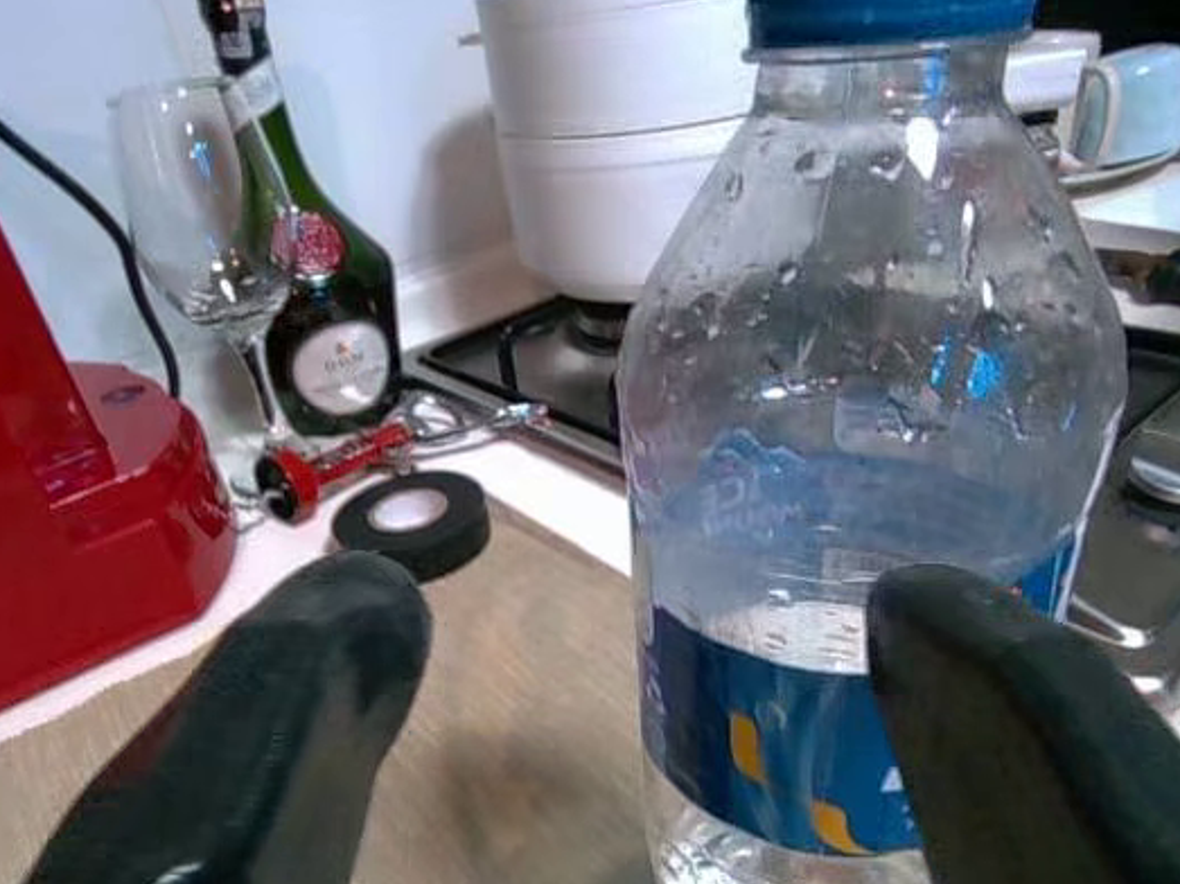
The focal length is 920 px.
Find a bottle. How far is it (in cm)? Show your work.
Location: (869, 540)
Opposite edges: (630, 514), (1086, 514)
Apparent size = 1086 - 630 = 456 px
Actual size ~ 5.7 cm
Distance from the camera = focal length * actual size / apparent size = 920 * 5.7 / 456 = 11.5 cm
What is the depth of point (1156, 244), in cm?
59.2
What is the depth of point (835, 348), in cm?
10.2
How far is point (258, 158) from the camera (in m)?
0.47
